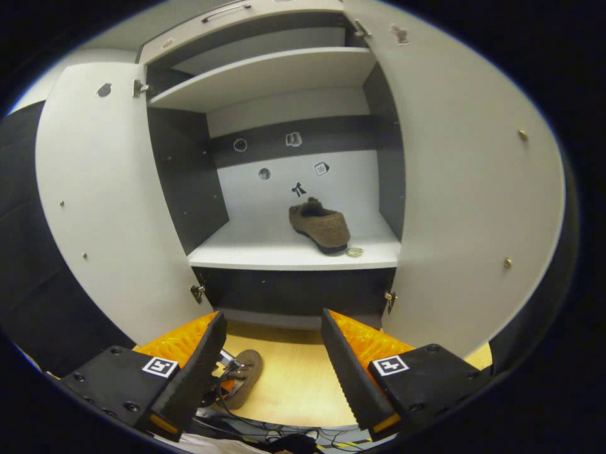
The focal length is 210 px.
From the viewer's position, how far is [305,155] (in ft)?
1.829

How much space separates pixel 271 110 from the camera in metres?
0.502

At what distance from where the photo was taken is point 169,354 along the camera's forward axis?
0.065m

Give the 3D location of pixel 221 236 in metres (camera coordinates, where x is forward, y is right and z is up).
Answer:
(0.549, -0.237, -0.030)

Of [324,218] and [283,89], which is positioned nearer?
[324,218]

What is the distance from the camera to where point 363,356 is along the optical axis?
80 millimetres

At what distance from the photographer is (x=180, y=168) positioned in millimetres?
424

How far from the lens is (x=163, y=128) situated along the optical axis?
0.342 metres

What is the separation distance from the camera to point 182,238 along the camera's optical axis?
16.93 inches

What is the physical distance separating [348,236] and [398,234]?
0.432ft

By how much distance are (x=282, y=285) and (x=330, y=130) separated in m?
0.543

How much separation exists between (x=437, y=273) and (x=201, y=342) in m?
0.251

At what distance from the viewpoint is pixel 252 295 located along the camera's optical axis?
547mm

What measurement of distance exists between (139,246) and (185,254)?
0.142m

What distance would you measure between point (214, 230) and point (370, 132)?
0.582m

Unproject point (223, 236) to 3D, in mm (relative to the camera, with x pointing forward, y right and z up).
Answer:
(548, -228, -30)

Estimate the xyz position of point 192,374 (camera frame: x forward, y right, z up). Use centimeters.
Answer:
(5.7, -4.6, -7.7)

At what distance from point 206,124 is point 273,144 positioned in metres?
0.246

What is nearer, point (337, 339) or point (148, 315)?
point (337, 339)

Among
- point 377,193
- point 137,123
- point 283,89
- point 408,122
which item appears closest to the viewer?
point 408,122

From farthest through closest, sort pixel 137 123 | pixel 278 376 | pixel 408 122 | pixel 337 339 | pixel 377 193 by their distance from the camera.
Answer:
pixel 377 193
pixel 278 376
pixel 137 123
pixel 408 122
pixel 337 339

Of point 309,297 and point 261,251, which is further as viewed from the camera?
point 309,297

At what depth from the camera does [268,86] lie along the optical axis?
402mm
